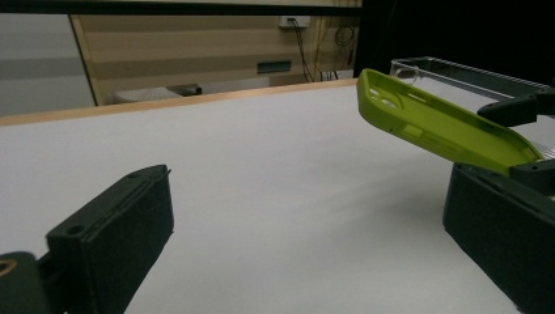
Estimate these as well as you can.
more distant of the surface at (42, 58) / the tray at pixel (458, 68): surface at (42, 58)
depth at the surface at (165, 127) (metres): 0.365
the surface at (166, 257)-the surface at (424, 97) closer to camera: surface at (166, 257)
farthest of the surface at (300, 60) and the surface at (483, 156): surface at (300, 60)
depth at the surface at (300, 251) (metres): 0.205
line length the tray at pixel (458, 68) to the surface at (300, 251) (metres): 0.406
